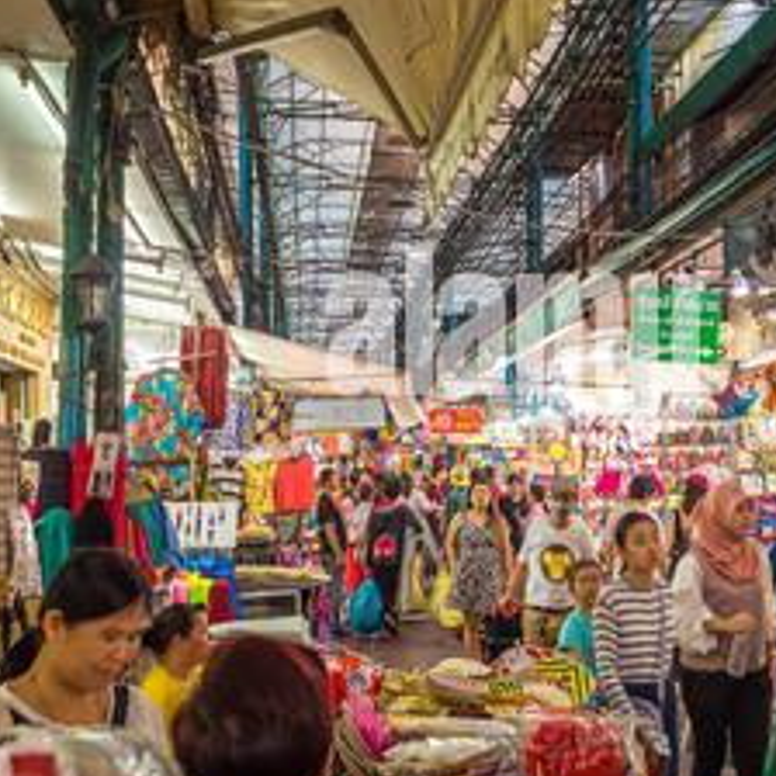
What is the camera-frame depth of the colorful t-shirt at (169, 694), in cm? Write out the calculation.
Edges: (191, 677), (164, 724)
Real span across the line of sight ≈ 17.7 cm
Span in pixels = √((191 - 164)² + (724 - 677)²) = 54 px
Focal length ≈ 1160 px
Distance from the camera = focal length · real span / span in pixels = 1160 · 17.7 / 54 = 380.2 cm
